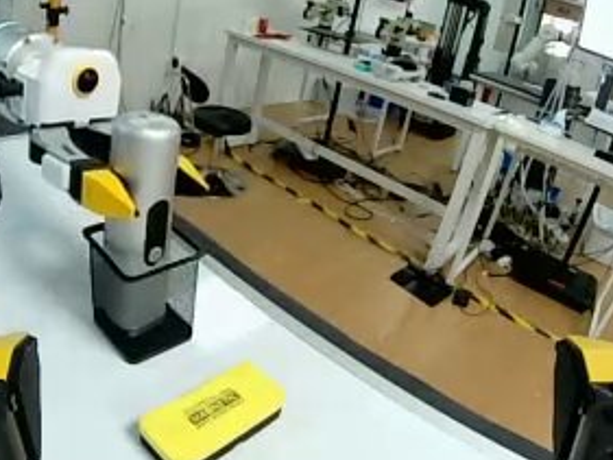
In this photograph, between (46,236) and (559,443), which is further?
(46,236)

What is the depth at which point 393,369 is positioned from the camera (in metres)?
0.430

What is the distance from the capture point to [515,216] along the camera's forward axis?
255.9 cm

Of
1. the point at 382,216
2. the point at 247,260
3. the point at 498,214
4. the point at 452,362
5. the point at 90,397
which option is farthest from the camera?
the point at 382,216

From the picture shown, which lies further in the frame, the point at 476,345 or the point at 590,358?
the point at 476,345

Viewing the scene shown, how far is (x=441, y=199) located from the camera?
8.958 ft

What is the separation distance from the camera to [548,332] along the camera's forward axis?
1.779 meters

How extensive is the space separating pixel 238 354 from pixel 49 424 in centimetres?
17.9

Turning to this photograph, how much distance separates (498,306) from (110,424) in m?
1.906

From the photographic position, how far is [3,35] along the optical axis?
361mm

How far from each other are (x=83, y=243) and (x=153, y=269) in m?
0.198

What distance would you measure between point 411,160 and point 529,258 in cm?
136.6

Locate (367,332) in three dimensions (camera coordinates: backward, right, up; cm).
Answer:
(-165.2, 22.1, -38.0)

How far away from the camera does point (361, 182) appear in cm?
278.8

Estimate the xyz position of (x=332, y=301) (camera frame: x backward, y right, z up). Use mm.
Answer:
(-1760, 100, -279)

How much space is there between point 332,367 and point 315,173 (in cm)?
241.7

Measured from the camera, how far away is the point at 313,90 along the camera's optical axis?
391.9 centimetres

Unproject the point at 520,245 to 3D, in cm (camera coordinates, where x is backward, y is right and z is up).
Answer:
(-233.2, 116.3, -12.0)

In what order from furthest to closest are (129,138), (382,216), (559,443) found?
1. (382,216)
2. (129,138)
3. (559,443)

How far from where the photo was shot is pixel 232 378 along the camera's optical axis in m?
0.345

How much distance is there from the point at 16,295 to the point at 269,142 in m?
2.751

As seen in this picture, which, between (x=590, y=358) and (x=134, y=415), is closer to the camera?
(x=590, y=358)

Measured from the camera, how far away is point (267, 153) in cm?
289.7
